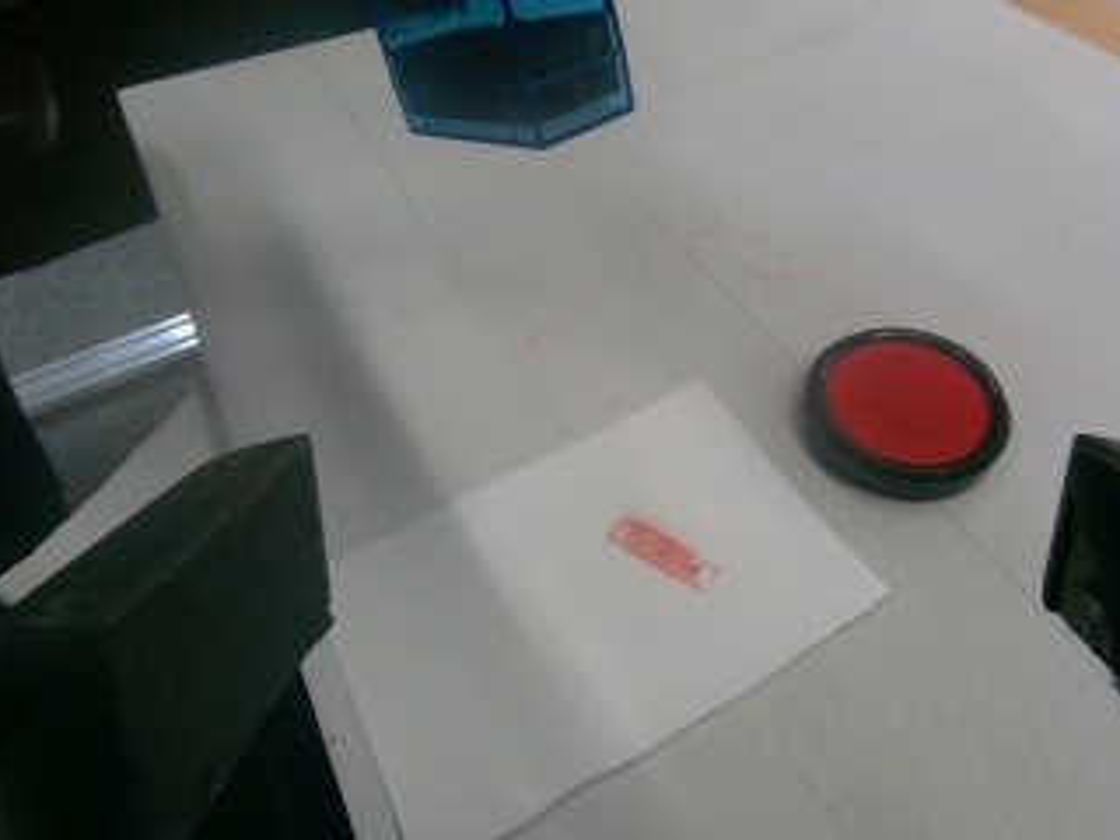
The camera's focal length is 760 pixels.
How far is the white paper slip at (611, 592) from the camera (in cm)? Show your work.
Physical size ≈ 14.8 cm
Endpoints: (370, 727), (792, 492)
Size in pixels = √((792 − 370)² + (727 − 492)²) = 483 px
Depth = focal length × physical size / size in pixels = 760 × 14.8 / 483 = 23.3 cm
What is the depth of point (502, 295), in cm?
31.9
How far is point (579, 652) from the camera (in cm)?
22.3
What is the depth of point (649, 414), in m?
0.28
